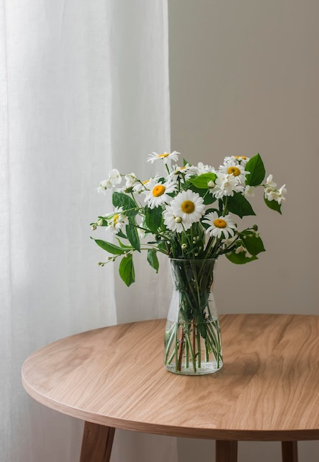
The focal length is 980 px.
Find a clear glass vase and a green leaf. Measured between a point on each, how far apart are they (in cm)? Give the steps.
Clear glass vase: at (192, 320), depth ≈ 165.0 cm
Green leaf: at (111, 247), depth ≈ 172.3 cm
Gap across the image ≈ 18.6 cm
Depth gap = 172.3 − 165.0 = 7.3 cm
Straight-line distance = √(gap across the image² + depth gap²) = √(18.6² + 7.3²) = 20.0 cm
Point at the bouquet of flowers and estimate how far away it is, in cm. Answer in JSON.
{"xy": [188, 241], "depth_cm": 163.3}
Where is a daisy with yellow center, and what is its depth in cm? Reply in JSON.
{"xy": [188, 207], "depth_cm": 158.7}
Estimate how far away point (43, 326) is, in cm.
196.3
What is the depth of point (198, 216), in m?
1.581
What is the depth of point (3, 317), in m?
1.861
